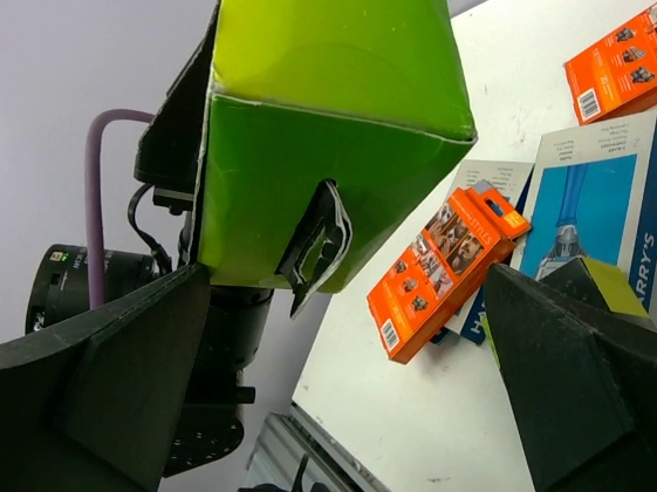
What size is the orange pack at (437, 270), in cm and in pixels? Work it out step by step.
Real size ~ 19.3 cm
Edge pixels: (381, 332), (504, 198)
Apparent size = sqrt((504 - 381)**2 + (332 - 198)**2) = 182 px
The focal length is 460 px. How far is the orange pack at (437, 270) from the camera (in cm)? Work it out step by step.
Depth = focal length * real size / apparent size = 460 * 19.3 / 182 = 48.8 cm
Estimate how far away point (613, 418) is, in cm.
7.5
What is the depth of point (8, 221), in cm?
56.6
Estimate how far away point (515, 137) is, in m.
0.554
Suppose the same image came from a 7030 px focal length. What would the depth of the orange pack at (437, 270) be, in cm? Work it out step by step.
Depth = focal length * real size / apparent size = 7030 * 19.3 / 182 = 745.5 cm
